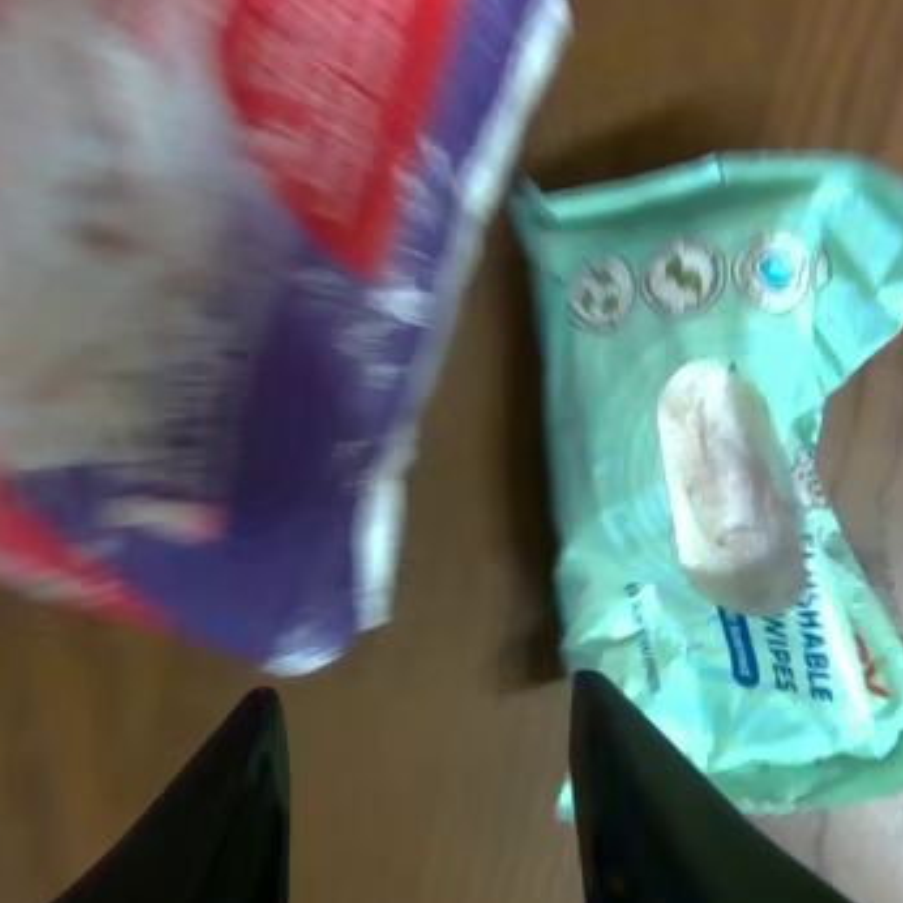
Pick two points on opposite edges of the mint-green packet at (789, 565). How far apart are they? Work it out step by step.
True size ≈ 12.3 cm
Edges: (743, 155), (816, 806)
Size in pixels = √((816 - 743)² + (806 - 155)²) = 655 px
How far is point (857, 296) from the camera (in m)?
0.136
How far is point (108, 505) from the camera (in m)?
0.141
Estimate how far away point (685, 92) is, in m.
0.169
